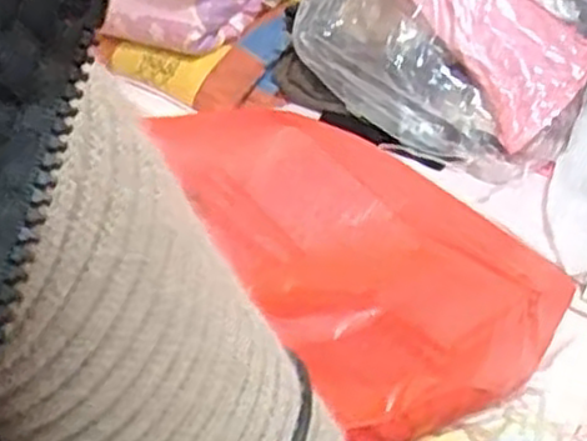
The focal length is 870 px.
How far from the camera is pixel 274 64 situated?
1.212 metres

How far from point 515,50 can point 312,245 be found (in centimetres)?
51.6

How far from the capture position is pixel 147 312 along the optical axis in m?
0.255

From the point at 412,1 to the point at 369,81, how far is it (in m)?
0.126

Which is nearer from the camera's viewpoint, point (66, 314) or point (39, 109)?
point (39, 109)

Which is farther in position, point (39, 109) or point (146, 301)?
point (146, 301)

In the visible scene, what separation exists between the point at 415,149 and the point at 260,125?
281mm

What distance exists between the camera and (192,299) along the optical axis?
0.270 m

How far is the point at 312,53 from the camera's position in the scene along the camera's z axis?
46.42 inches

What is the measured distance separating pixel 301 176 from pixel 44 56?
2.245ft

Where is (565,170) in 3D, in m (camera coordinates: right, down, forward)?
(0.338, -0.061, 1.060)

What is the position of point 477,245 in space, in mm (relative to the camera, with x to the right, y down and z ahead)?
(170, 23, 798)

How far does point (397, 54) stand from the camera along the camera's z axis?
113.9 cm

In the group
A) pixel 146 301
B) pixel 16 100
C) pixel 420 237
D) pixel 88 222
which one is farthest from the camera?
pixel 420 237

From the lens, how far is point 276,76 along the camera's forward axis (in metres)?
1.217

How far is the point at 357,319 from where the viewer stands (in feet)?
1.971

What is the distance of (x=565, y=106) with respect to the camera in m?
1.098

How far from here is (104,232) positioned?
0.235 meters

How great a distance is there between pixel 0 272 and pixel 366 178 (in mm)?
722

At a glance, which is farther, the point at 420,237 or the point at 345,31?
the point at 345,31

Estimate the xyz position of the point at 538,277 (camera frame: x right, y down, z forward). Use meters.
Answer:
(0.217, 0.052, 0.764)

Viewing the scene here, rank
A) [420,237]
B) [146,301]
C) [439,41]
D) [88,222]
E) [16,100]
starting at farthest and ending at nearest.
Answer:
1. [439,41]
2. [420,237]
3. [146,301]
4. [88,222]
5. [16,100]

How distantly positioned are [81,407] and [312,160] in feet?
2.062
